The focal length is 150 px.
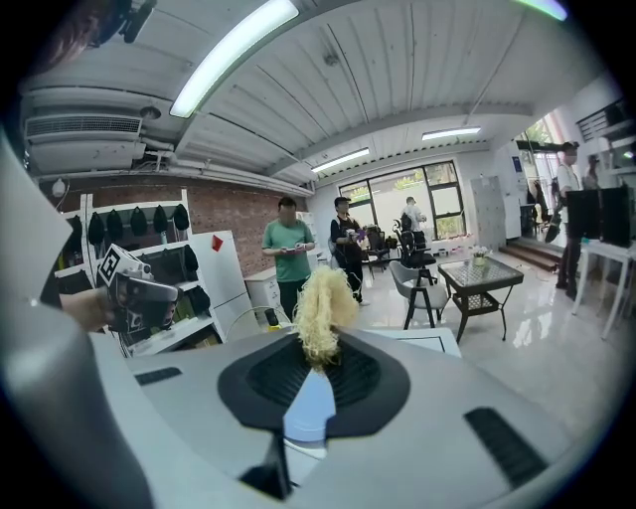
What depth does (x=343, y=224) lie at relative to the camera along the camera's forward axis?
2.015 m

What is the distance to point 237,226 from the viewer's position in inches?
100.24

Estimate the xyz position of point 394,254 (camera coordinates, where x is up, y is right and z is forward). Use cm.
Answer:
(-8.5, 216.4, 394.7)

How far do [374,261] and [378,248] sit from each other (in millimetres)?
704

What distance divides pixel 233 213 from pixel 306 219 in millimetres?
2097

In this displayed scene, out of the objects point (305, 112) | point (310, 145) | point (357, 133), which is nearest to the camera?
point (305, 112)

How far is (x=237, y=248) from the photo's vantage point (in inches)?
98.79

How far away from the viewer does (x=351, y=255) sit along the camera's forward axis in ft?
6.569

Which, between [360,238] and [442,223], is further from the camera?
[442,223]

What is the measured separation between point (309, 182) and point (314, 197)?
0.496m

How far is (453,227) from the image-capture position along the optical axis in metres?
3.260

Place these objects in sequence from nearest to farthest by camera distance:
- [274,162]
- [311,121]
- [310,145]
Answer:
1. [311,121]
2. [310,145]
3. [274,162]

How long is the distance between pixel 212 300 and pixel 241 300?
1.357 ft

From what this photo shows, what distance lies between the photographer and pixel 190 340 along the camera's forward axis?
135.1 cm

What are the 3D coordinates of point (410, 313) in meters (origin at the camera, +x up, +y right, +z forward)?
(-0.565, 0.844, 1.164)

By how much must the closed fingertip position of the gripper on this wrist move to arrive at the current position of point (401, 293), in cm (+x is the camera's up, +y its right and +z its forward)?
(-33.9, 78.4, 113.2)

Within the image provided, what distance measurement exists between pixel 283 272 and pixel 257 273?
4.799 ft

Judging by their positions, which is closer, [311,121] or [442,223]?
[311,121]

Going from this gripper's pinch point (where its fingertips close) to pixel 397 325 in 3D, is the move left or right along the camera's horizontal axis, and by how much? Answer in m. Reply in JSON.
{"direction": "right", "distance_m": 0.982}

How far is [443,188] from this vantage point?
10.613 feet

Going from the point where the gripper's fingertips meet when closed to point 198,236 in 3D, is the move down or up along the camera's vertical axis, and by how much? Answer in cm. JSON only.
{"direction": "up", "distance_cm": 21.8}

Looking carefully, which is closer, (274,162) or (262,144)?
(262,144)

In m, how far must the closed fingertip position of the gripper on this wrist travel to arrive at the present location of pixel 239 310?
2.060

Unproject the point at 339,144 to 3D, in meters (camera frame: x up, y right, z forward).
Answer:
(1.869, 0.391, 2.297)

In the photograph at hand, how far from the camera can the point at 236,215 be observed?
2541mm

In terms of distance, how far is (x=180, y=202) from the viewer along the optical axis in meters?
1.182

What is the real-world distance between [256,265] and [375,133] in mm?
3256
